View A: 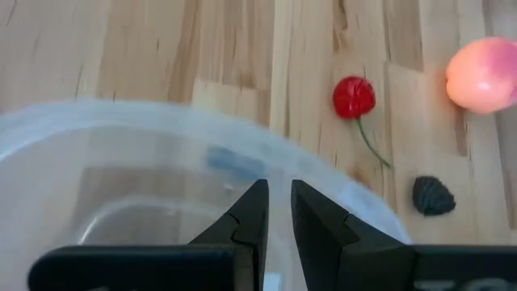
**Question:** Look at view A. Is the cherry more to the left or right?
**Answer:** right

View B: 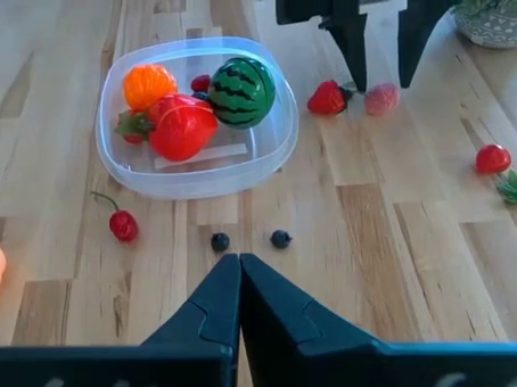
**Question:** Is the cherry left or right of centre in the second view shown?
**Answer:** left

